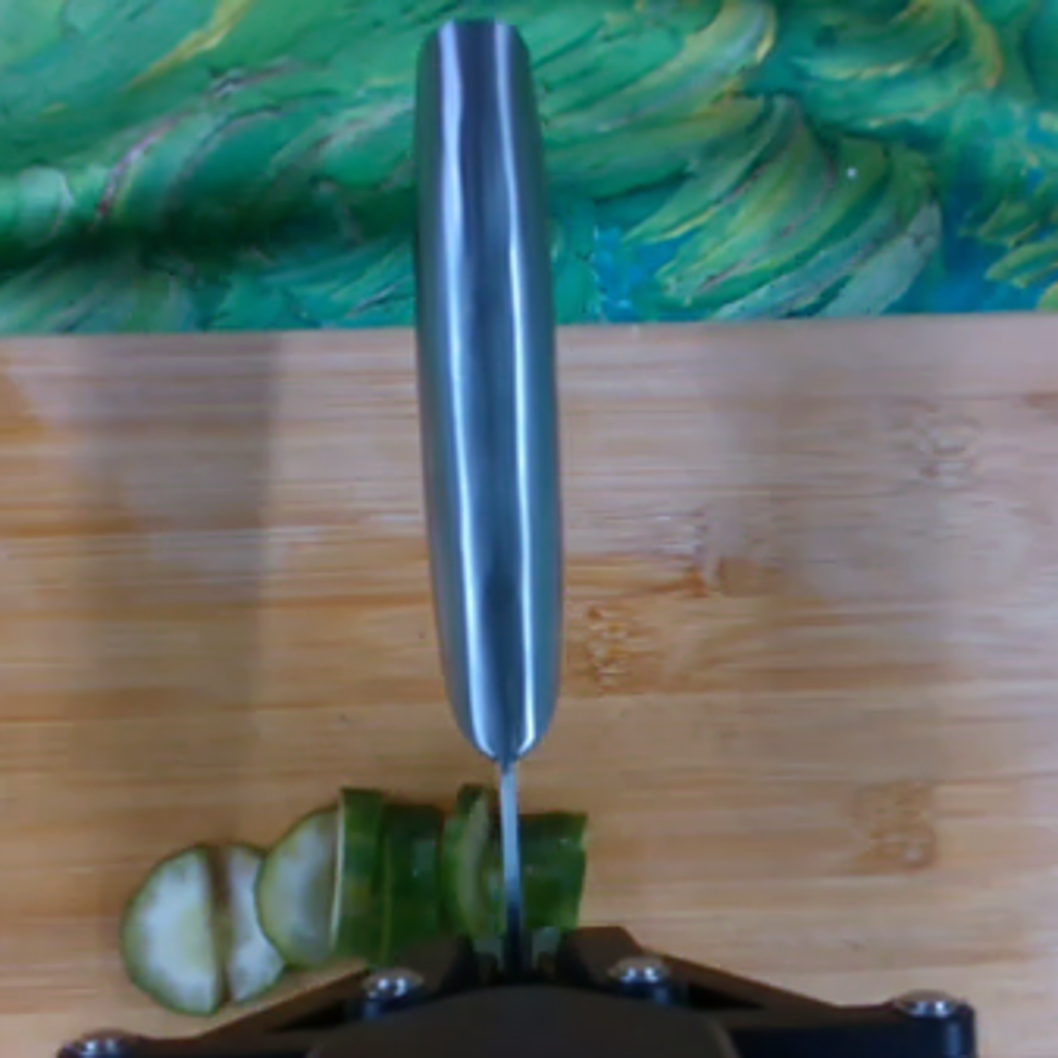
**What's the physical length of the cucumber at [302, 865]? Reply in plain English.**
Roughly 2.8 centimeters.

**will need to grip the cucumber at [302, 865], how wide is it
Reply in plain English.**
Around 1.6 centimeters across.

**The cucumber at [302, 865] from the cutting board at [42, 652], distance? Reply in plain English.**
Approximately 6.9 centimeters.

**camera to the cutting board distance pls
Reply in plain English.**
The depth is 29.3 centimeters.

